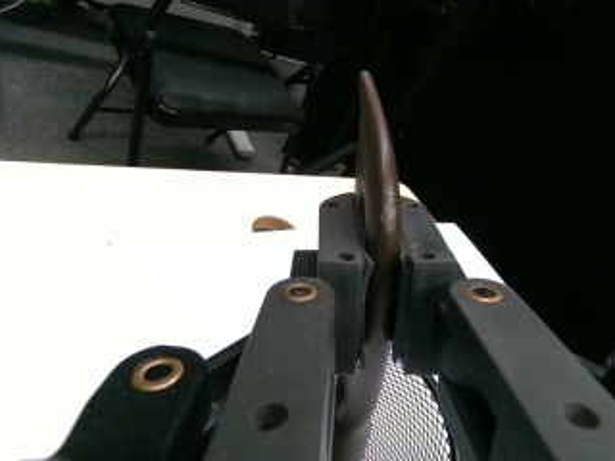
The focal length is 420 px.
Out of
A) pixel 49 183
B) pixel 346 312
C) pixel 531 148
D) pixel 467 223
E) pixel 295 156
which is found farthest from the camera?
pixel 295 156

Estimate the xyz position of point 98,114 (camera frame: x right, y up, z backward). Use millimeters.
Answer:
(-661, 371, -1384)

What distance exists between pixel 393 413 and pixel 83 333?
0.567 feet

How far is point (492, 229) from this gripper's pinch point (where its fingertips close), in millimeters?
1161

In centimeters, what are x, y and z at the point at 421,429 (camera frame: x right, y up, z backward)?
(5.1, -8.9, -18.1)

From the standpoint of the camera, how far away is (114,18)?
0.982 metres

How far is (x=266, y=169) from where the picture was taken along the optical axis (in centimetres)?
152.8

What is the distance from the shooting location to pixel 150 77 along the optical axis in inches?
34.09

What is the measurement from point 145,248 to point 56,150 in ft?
3.642

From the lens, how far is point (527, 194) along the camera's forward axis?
106.6cm

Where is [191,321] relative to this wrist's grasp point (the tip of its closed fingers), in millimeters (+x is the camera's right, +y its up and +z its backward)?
(-92, -56, -161)

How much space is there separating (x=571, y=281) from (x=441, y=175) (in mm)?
486

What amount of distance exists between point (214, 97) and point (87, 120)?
44.7cm

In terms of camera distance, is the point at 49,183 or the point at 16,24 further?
the point at 16,24

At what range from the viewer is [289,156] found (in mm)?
1245

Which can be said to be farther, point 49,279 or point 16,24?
point 16,24

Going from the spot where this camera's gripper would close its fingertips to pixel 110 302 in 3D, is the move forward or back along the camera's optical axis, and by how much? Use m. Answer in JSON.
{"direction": "forward", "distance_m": 0.149}

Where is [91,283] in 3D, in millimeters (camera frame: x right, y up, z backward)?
(-130, -32, -262)

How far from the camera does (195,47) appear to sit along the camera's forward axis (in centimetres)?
101.1

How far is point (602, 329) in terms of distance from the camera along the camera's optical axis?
3.060 feet

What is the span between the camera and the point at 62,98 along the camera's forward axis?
1363mm

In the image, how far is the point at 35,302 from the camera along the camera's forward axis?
0.791 feet

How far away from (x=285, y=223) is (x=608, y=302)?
91.5 cm

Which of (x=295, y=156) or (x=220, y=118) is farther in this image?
(x=295, y=156)

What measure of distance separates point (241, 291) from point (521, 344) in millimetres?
259

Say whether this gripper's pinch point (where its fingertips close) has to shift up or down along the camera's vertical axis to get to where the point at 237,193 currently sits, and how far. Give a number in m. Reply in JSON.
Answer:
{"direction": "up", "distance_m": 0.038}

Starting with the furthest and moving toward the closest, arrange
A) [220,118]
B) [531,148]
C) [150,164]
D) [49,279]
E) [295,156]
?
[295,156]
[150,164]
[531,148]
[220,118]
[49,279]
